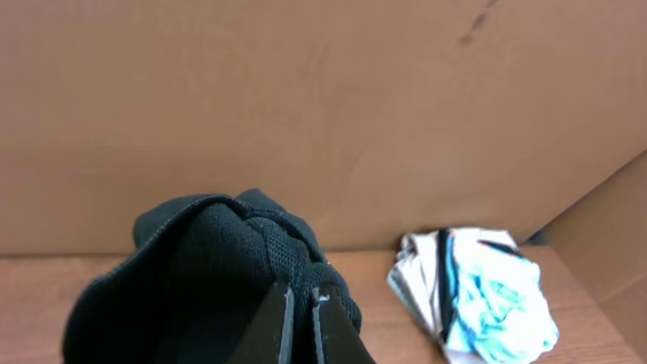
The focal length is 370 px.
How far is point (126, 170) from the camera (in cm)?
51.3
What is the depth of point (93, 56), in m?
0.38
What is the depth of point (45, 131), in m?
0.44
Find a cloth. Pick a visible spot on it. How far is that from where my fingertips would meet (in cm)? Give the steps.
Where the fingertips would meet: pixel (298, 298), depth ≈ 9.5 cm
Cloth: pixel (462, 273), depth ≈ 67.8 cm
Ahead = object depth - fingertip depth = 67.8 - 9.5 = 58.3 cm
Right of the fingertips ≈ 29.4 cm
Down from the fingertips ≈ 16.2 cm
Straight-line distance = sqrt(ahead^2 + right^2 + down^2) = sqrt(58.3^2 + 29.4^2 + 16.2^2) = 67.3 cm
